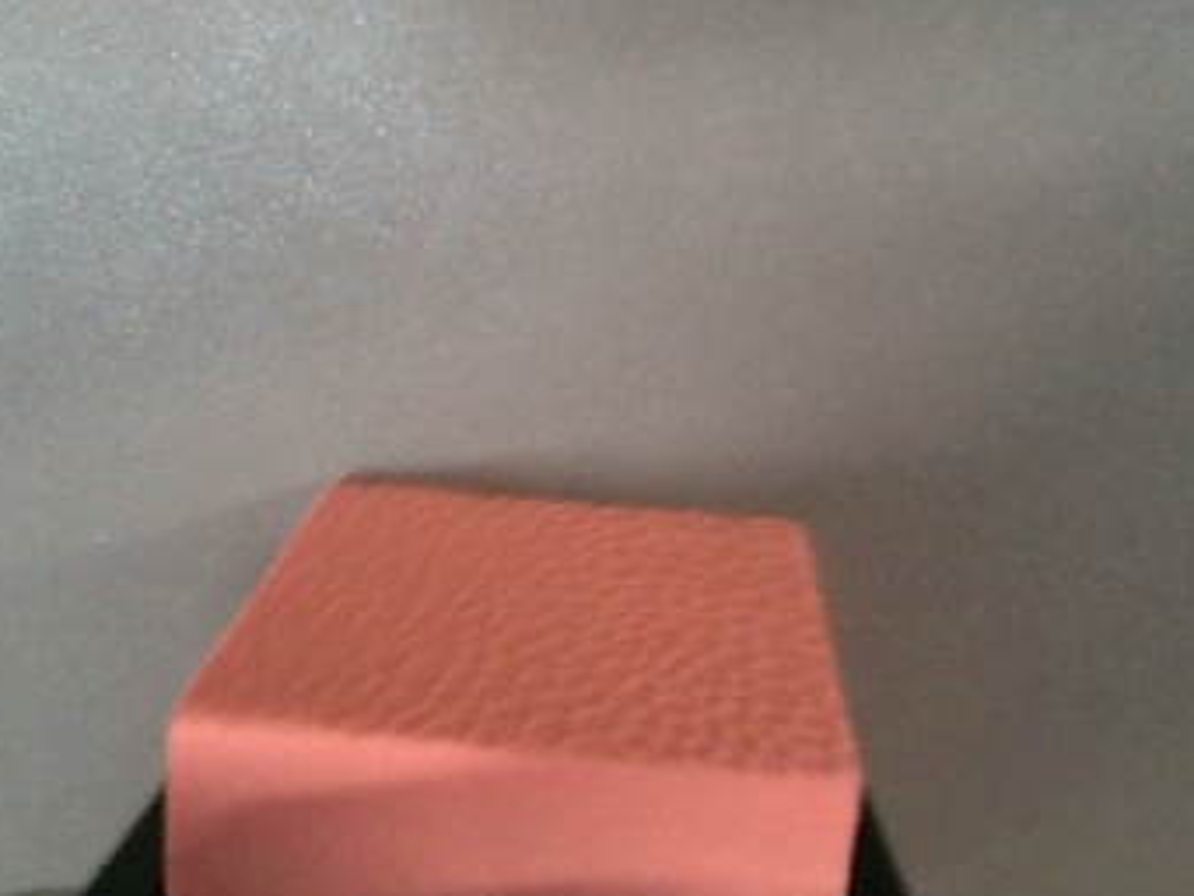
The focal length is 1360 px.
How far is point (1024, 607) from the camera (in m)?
0.17
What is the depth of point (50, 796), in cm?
18.8
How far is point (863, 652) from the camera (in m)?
0.17
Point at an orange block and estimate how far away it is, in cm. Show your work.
Position in the image: (516, 778)
Endpoints: (169, 827), (849, 827)
Size in the image = 849 - 169 = 680 px
Physical size ≈ 6.0 cm
Distance from the camera = focal length * physical size / size in the image = 1360 * 6.0 / 680 = 12.0 cm
